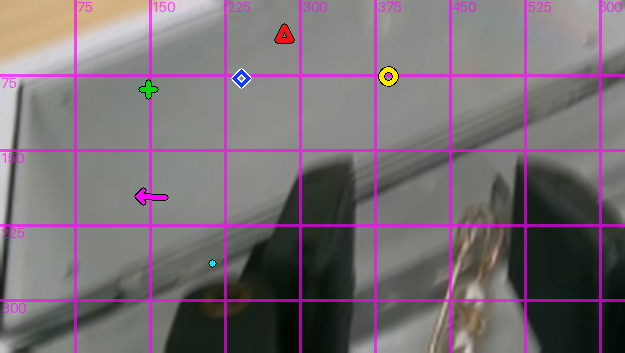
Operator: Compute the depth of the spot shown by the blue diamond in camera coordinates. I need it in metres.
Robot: 0.209
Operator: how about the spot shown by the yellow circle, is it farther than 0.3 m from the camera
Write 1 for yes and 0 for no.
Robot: 0
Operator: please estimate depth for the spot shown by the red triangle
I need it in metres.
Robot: 0.220
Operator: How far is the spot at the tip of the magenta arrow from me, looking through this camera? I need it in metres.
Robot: 0.181
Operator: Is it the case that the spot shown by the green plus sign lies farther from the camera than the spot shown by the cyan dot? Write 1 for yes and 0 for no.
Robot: 1
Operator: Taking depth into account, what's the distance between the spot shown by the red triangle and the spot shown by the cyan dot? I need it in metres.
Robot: 0.114
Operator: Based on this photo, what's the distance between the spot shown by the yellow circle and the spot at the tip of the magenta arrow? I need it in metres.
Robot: 0.086
